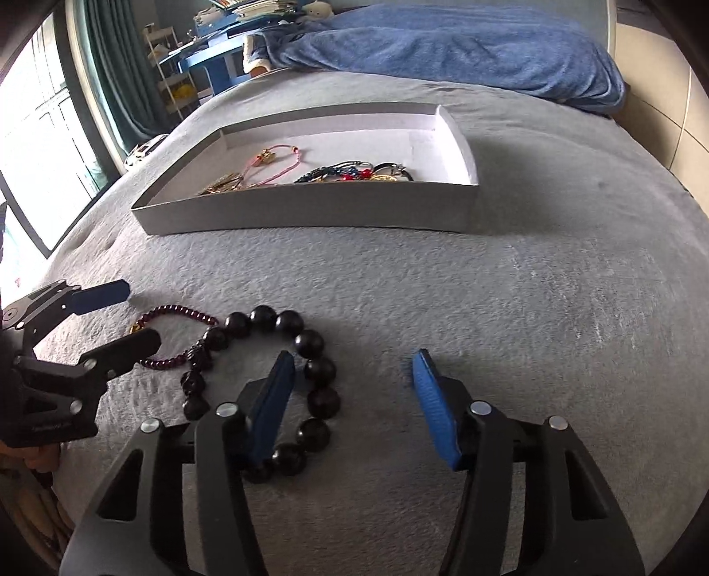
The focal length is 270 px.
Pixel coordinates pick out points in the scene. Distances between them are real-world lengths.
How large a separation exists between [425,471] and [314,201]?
0.513ft

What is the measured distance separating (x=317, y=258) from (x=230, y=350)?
0.07m

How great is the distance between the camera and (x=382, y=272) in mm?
153

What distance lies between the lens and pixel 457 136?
19.5 cm

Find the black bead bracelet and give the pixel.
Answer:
(310, 377)

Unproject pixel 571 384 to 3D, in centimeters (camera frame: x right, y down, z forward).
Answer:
(10.9, 4.6, 9.6)

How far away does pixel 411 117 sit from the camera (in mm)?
262

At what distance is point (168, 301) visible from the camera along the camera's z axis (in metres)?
0.16

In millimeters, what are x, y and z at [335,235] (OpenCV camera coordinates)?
(-10, -36, 176)

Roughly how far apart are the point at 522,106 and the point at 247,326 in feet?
2.15

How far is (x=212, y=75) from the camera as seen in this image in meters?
1.21

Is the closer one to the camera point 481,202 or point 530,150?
point 481,202

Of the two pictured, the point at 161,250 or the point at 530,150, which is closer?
the point at 161,250

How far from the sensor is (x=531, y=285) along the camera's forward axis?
0.14 metres

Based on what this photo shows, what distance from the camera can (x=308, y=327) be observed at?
0.14 metres

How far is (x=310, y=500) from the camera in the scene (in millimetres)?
84

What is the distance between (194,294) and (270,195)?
0.269ft

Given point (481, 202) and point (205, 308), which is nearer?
point (205, 308)
